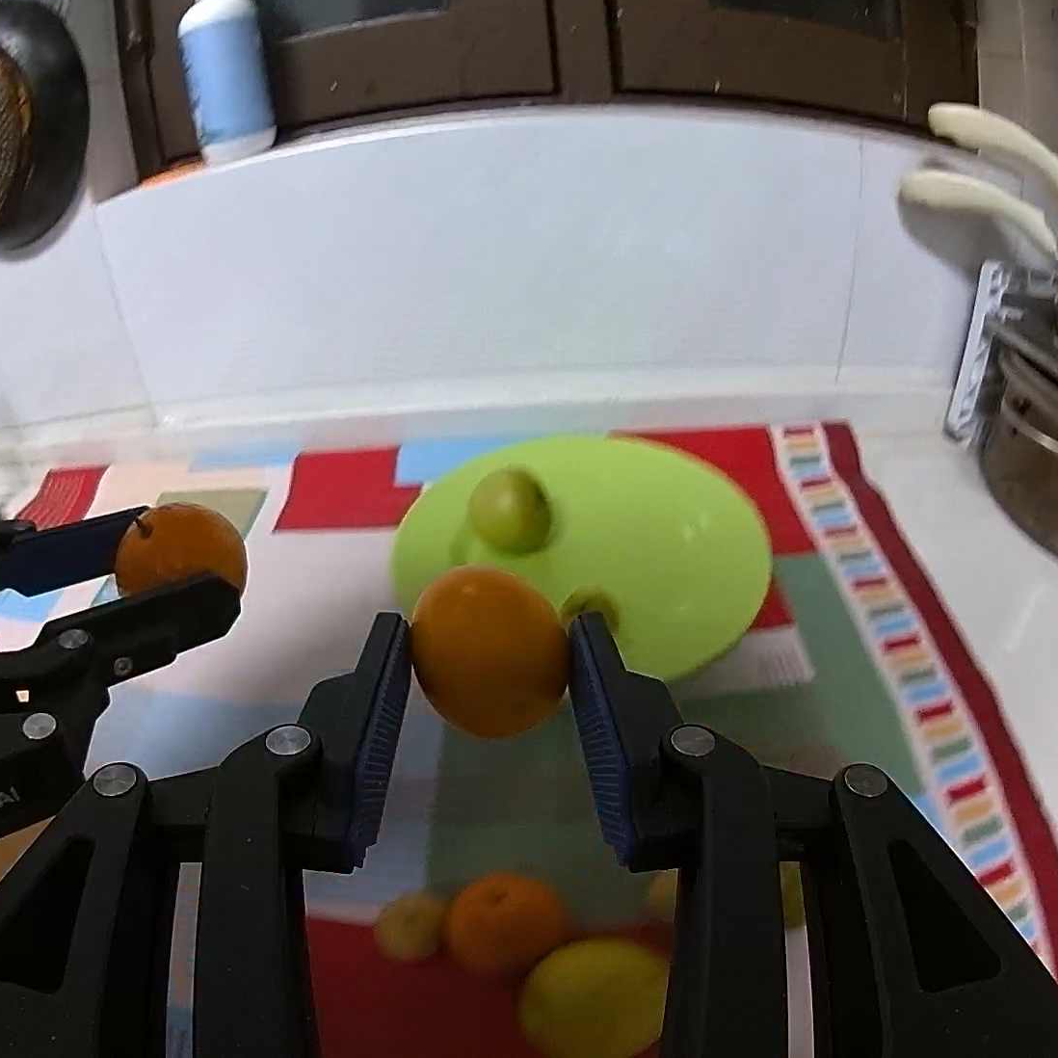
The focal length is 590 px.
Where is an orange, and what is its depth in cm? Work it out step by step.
Location: (488, 638)
Opposite edges: (419, 683), (557, 617)
Size in the image = √((557 − 419)² + (683 − 617)²) = 153 px
Real size ≈ 2.9 cm
Depth = focal length × real size ÷ size in the image = 590 × 2.9 ÷ 153 = 11.2 cm
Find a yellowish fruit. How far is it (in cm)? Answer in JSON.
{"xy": [408, 934], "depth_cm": 16.1}
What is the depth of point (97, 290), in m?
0.41
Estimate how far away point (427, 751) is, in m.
0.25
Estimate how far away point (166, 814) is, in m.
0.06
